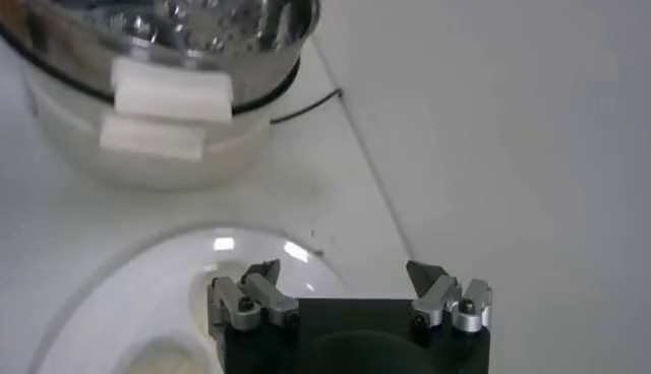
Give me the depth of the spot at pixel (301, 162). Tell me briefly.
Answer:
It's roughly 48.9 cm from the lens.
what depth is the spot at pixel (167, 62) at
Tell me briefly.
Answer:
Close to 29.0 cm.
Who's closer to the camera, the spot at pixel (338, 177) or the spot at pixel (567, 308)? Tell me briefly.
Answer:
Closer: the spot at pixel (567, 308)
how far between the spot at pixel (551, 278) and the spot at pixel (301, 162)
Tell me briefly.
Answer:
34.1 cm
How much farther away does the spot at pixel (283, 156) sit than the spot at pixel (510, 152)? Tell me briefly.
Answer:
8.8 cm behind.
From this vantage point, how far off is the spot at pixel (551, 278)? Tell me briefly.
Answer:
Depth: 36.2 cm.
